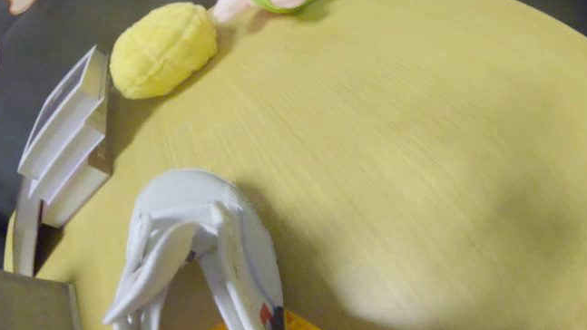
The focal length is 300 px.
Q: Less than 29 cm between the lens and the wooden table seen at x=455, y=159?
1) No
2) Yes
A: 2
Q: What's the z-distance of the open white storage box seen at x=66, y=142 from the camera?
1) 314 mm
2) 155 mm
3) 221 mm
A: 1
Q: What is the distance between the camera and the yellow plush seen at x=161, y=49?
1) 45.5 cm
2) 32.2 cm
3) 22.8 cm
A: 2
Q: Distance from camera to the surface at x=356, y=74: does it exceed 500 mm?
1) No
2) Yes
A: 1
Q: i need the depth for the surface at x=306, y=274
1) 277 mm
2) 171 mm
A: 2
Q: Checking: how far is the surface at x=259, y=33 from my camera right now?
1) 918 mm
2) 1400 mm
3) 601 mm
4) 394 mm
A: 4
